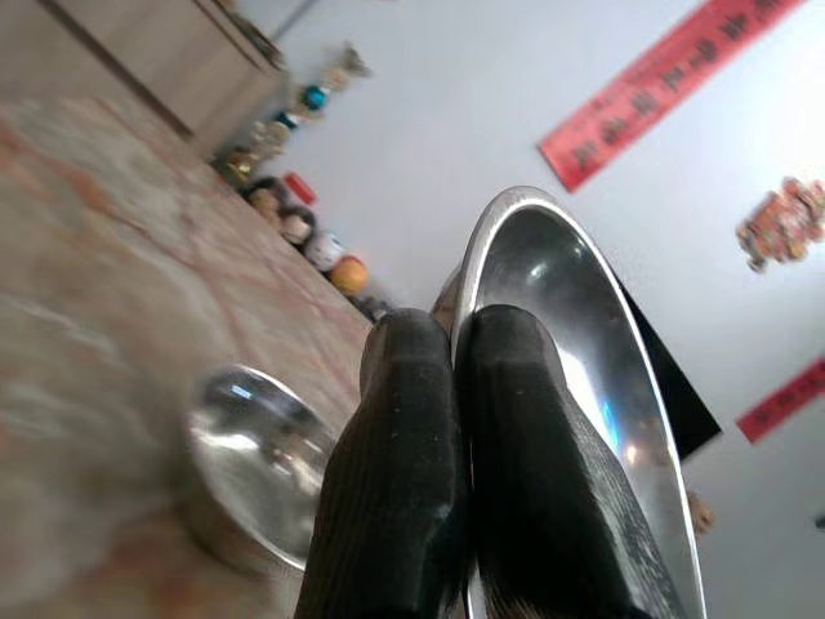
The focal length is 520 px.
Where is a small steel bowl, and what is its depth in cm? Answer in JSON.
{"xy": [259, 445], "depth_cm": 33.7}
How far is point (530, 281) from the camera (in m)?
0.18
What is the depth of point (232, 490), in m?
0.30
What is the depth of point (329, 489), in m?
0.07
